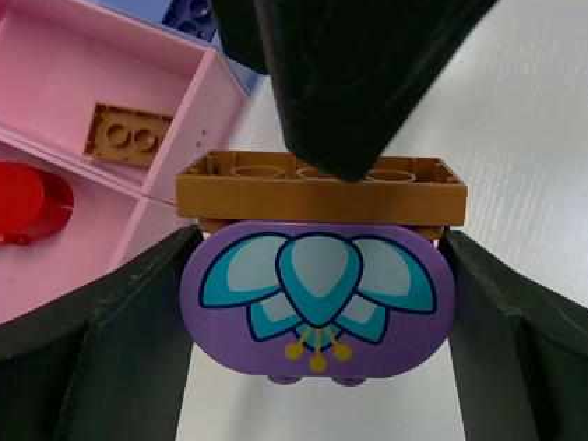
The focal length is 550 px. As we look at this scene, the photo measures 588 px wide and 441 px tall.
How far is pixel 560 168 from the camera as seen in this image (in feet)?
0.96

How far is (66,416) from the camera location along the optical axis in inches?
3.15

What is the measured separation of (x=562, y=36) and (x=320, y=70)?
29.0 centimetres

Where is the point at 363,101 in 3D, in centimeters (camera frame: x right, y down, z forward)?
(0.9, -1.6, 7.2)

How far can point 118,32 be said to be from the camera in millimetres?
291

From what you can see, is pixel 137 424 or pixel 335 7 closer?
pixel 335 7

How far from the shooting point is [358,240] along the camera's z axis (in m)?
0.12

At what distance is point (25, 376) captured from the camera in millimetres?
70

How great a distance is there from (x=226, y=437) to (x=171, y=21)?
0.24m

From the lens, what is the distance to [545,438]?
7.2cm

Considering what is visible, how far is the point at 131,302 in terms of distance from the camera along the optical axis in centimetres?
10.2

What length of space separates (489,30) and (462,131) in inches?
2.53

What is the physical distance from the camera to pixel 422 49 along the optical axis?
0.227 feet

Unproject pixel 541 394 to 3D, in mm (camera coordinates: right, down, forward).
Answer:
(33, 24, 73)

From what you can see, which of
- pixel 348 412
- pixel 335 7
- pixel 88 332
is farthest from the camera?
pixel 348 412

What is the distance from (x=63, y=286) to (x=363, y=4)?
0.30 metres

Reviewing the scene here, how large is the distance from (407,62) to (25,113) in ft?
1.05

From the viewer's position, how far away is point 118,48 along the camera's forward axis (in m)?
0.32

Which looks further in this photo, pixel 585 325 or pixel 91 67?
pixel 91 67

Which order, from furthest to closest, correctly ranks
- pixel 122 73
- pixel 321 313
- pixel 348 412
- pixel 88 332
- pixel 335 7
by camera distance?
pixel 122 73
pixel 348 412
pixel 321 313
pixel 88 332
pixel 335 7

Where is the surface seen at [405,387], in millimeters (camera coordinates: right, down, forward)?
(60, 88, 295)

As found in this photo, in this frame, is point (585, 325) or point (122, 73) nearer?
point (585, 325)
